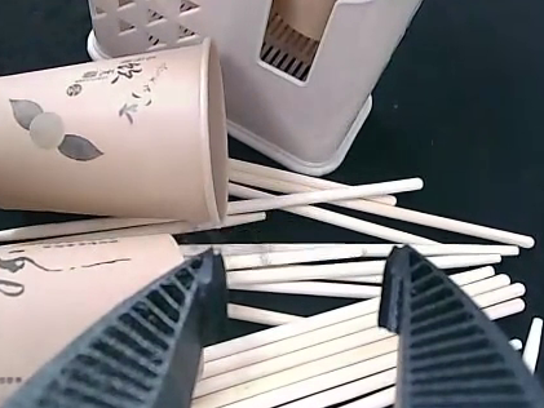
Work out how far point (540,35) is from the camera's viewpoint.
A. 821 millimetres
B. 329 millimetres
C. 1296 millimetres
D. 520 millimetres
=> B
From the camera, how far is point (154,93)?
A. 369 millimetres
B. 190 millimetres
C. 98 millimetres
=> B
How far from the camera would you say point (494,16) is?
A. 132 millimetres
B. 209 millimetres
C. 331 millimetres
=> C
